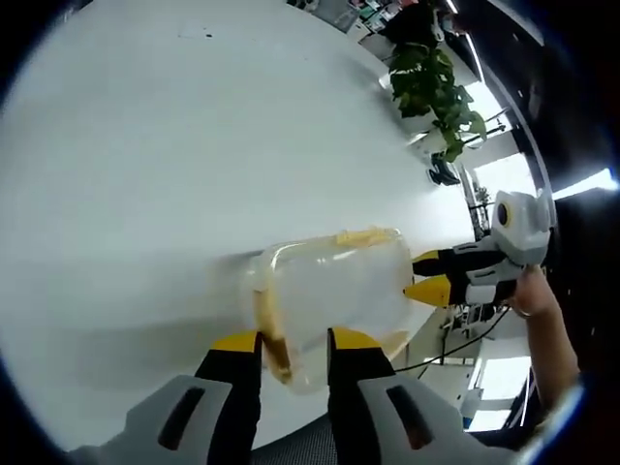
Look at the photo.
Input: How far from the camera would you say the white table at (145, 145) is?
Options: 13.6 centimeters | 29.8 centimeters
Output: 13.6 centimeters
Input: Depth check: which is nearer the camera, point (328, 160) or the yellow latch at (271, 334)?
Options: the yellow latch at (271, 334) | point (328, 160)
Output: the yellow latch at (271, 334)
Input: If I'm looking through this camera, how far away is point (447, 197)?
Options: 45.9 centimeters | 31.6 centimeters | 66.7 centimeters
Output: 66.7 centimeters
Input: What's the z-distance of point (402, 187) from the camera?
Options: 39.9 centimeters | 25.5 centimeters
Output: 39.9 centimeters
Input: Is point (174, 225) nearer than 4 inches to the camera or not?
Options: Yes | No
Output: No
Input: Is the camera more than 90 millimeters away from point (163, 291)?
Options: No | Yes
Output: Yes
